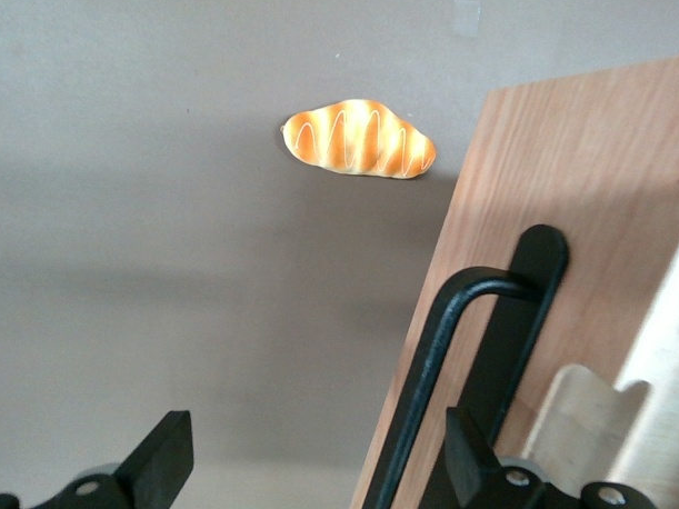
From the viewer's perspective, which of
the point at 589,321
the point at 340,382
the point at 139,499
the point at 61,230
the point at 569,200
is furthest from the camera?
the point at 340,382

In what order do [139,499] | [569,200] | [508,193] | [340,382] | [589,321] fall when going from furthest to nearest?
[340,382]
[508,193]
[569,200]
[589,321]
[139,499]

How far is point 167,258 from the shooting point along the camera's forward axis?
39.8 centimetres

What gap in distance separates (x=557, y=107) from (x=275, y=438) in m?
0.423

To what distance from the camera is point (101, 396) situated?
42.6 centimetres

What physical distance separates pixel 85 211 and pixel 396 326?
31.0 cm

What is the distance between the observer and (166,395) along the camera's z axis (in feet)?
1.428

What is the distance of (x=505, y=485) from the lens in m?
0.099

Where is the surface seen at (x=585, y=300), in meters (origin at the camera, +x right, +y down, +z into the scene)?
(0.078, 0.015, 0.134)

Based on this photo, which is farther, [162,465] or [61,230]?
[61,230]

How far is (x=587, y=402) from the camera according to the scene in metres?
0.129

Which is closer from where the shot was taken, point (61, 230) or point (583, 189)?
point (583, 189)

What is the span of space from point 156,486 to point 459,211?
0.183 meters

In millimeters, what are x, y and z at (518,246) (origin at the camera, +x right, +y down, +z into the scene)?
(72, -3, 171)

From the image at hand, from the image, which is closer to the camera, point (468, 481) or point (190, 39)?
point (468, 481)

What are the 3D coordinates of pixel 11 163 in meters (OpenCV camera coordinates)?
(-0.270, -0.075, 0.360)

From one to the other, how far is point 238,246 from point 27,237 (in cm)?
17.9

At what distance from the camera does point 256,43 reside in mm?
359

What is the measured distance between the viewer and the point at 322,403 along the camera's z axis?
1.518 feet

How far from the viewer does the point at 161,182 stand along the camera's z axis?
14.93 inches

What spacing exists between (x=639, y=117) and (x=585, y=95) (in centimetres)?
3.1

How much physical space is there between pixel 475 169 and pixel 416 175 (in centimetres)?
16.4

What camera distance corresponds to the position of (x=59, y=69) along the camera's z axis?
346mm
